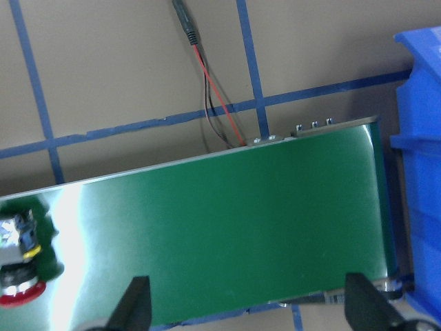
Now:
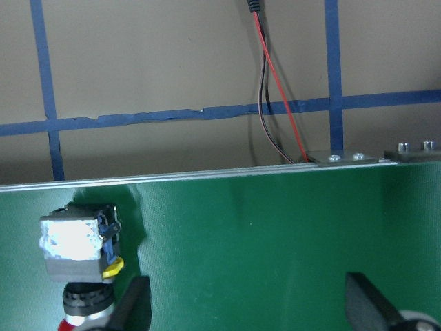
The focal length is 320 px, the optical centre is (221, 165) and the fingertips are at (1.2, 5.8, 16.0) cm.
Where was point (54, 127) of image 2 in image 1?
[53, 144]
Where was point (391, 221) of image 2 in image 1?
[296, 177]
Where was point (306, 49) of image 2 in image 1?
[233, 67]
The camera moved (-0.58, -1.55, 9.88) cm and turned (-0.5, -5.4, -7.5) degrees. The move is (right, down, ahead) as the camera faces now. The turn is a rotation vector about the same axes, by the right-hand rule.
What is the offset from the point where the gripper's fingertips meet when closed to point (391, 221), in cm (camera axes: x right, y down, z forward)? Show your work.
Same point in image 1: (296, 177)
Lens distortion: small
With the camera's turn undone = (296, 177) rotated by (0.5, 5.4, 7.5) degrees = (326, 186)
Disparity in x = 326 - 391 = -65 px
Pixels from centre = 326 - 221 = 105 px
Depth = (focal length · move right - pixels from centre · move ahead) / disparity = (320 · (-0.58) - 105 · 9.88) / (-65) = (-185.6 - 1037.4) / (-65) = -1223 / (-65) = 18.8 cm
Right of the camera = (x - centre x) · depth / focal length = (391 - 221) · 18.8 / 320 = 10.0 cm
Down from the camera = (y - centre y) · depth / focal length = (221 - 165) · 18.8 / 320 = 3.3 cm
Offset = (right, down, depth) - fingertips = (10.0, 3.3, 18.8) - (1.2, 5.8, 16.0) = (8.8, -2.5, 2.8) cm
Would closing now pinch that exact spot? no
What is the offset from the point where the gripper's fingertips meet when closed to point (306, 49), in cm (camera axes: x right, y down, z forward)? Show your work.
Same point in image 1: (233, 67)
Lens distortion: small
With the camera's turn undone = (233, 67) rotated by (0.5, 5.4, 7.5) degrees = (276, 67)
Disparity in x = 276 - 306 = -30 px
Pixels from centre = 276 - 221 = 55 px
Depth = (focal length · move right - pixels from centre · move ahead) / disparity = (320 · (-0.58) - 55 · 9.88) / (-30) = (-185.6 - 543.4) / (-30) = -729 / (-30) = 24.3 cm
Right of the camera = (x - centre x) · depth / focal length = (306 - 221) · 24.3 / 320 = 6.5 cm
Down from the camera = (y - centre y) · depth / focal length = (49 - 165) · 24.3 / 320 = -8.8 cm
Offset = (right, down, depth) - fingertips = (6.5, -8.8, 24.3) - (1.2, 5.8, 16.0) = (5.3, -14.6, 8.3) cm
Would closing now pinch that exact spot? no
